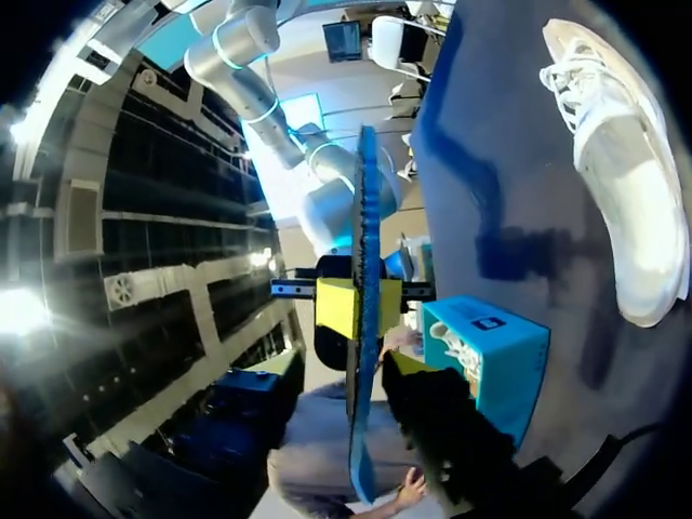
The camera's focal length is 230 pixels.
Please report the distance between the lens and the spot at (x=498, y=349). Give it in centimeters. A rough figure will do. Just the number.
25
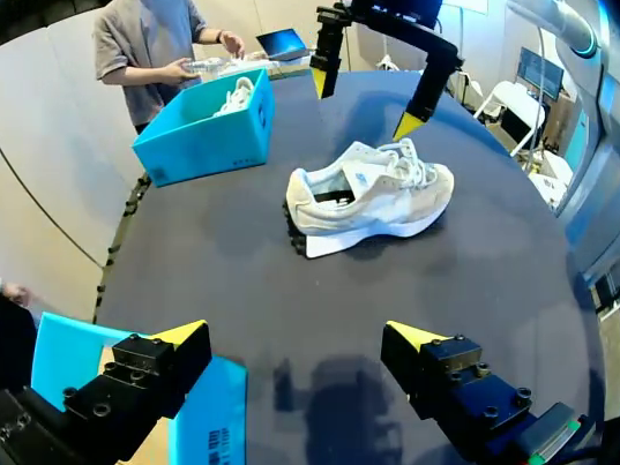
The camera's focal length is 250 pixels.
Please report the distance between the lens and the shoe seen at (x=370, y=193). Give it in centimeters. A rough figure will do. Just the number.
29
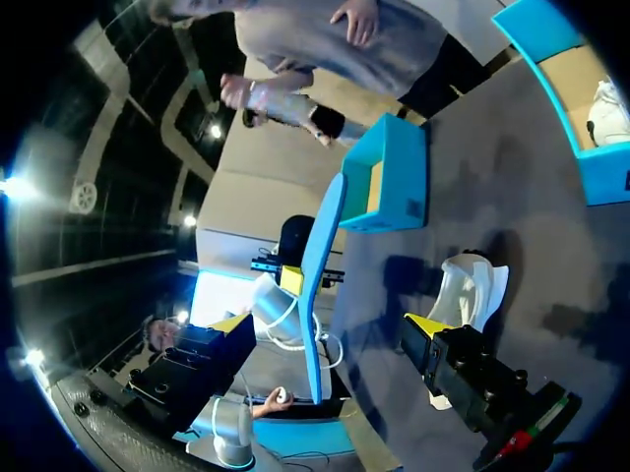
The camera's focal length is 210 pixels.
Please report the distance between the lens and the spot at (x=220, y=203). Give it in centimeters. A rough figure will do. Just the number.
179
